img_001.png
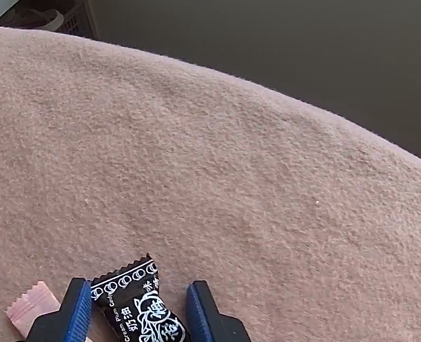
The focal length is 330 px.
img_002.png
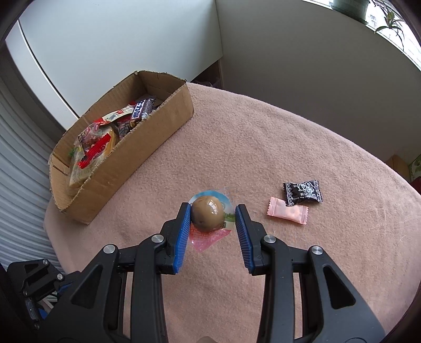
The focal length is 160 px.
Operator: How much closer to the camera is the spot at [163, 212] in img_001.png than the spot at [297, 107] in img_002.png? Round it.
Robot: 48 cm
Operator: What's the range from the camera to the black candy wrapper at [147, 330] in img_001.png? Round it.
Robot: 10 cm
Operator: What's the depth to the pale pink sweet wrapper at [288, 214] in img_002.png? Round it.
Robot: 15 cm
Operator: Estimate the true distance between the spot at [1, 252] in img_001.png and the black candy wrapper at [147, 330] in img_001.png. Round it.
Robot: 7 cm
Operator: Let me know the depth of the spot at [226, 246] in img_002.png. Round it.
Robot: 15 cm
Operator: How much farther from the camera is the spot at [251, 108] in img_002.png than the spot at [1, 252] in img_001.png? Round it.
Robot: 12 cm
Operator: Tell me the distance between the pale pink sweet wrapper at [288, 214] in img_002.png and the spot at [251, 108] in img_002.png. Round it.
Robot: 17 cm
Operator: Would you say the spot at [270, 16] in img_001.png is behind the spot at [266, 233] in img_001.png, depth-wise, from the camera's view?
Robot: yes
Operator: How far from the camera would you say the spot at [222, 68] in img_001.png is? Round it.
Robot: 70 cm
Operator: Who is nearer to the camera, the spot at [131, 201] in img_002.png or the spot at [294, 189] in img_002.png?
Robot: the spot at [294, 189] in img_002.png
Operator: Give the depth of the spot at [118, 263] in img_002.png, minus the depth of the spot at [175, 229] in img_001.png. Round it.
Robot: -7 cm
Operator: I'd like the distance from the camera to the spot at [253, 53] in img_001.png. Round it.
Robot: 64 cm
